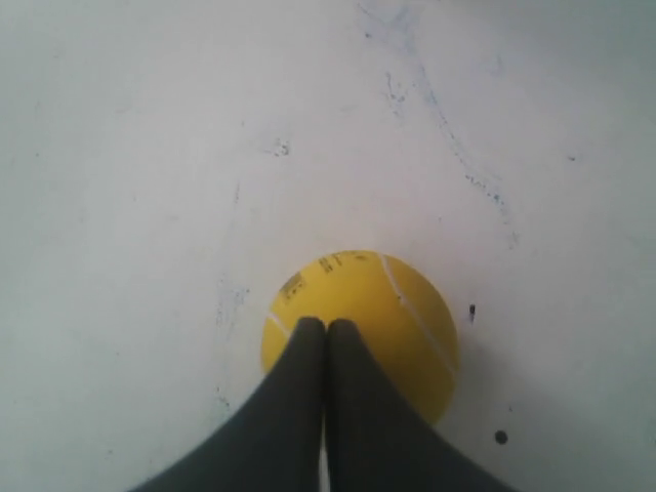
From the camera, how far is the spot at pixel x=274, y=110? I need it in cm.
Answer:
Approximately 20.1cm.
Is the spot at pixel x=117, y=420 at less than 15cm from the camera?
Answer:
No.
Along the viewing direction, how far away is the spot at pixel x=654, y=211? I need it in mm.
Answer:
Approximately 180mm.
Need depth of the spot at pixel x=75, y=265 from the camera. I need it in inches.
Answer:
Approximately 7.8in.
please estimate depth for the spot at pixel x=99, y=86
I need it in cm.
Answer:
Approximately 21.0cm.
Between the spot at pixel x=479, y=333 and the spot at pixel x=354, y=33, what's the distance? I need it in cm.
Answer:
Approximately 12.5cm.
